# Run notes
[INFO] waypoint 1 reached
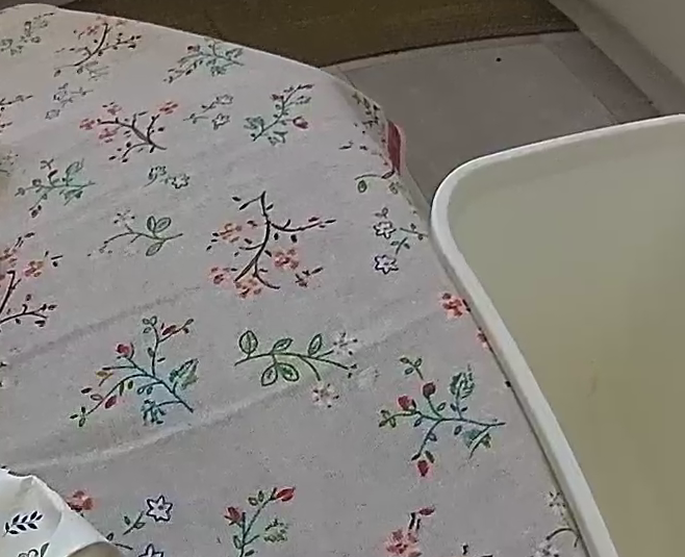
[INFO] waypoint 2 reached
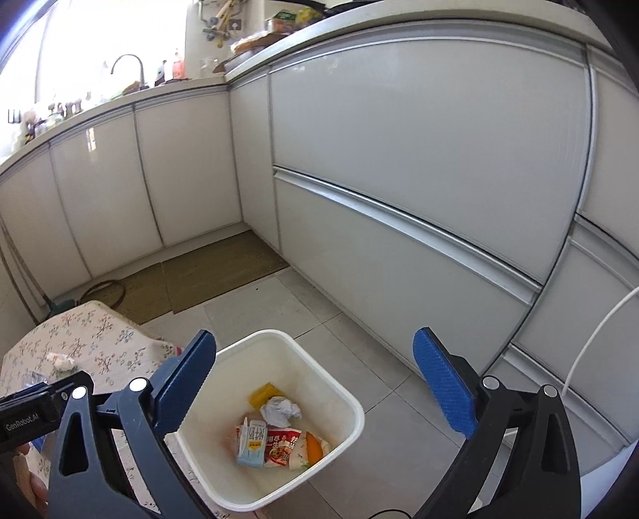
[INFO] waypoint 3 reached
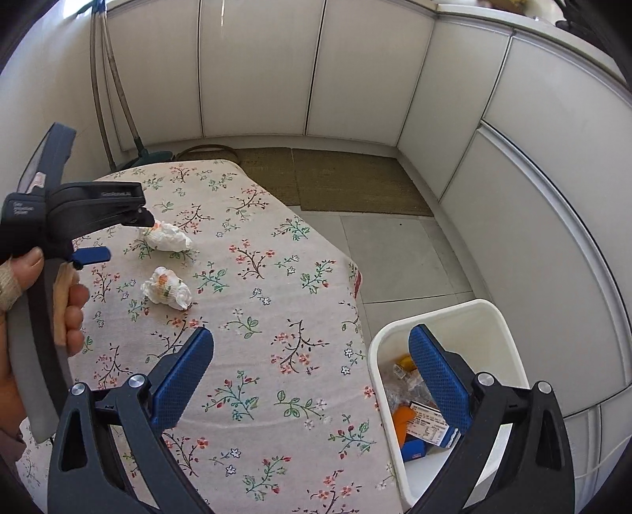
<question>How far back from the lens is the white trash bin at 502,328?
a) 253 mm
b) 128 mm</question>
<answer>a)</answer>
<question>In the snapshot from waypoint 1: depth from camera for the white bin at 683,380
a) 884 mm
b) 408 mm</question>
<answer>b)</answer>
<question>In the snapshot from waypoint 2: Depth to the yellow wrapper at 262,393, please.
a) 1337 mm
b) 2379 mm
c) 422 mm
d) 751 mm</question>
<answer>c)</answer>
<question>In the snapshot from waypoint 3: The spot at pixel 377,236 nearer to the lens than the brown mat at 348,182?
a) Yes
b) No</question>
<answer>a)</answer>
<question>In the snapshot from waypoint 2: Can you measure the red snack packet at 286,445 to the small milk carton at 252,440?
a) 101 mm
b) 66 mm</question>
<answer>b)</answer>
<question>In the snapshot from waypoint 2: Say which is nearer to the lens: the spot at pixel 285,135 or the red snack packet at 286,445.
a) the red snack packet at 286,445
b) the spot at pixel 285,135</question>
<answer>a)</answer>
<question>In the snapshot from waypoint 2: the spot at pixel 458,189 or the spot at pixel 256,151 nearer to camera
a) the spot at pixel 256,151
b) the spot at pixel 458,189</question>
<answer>b)</answer>
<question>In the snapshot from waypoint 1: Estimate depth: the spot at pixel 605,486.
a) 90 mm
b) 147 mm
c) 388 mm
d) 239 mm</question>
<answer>c)</answer>
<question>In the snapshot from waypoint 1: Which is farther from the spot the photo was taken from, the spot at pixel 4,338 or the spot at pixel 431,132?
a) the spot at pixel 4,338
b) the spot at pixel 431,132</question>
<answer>b)</answer>
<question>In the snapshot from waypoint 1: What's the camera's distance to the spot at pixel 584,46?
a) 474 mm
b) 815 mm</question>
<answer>b)</answer>
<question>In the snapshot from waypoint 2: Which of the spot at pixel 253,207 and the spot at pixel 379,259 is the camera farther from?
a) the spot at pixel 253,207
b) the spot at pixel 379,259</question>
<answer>a)</answer>
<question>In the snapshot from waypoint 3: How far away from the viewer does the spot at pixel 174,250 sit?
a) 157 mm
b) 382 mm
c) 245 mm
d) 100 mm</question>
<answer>c)</answer>
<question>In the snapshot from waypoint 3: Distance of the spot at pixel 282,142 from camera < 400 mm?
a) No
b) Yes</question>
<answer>a)</answer>
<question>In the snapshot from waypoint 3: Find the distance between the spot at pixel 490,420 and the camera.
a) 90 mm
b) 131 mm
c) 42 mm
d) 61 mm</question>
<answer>c)</answer>
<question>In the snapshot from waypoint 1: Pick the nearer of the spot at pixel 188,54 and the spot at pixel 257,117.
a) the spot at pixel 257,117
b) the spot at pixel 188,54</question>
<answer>a)</answer>
